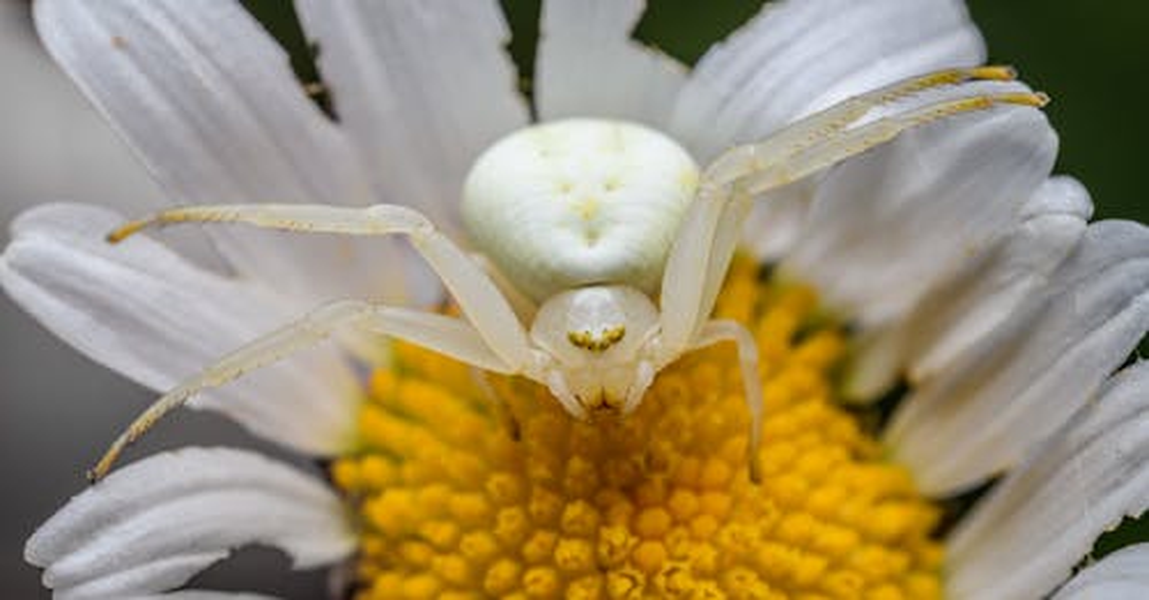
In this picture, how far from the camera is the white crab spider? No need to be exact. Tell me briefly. Its depth is about 0.08 meters.
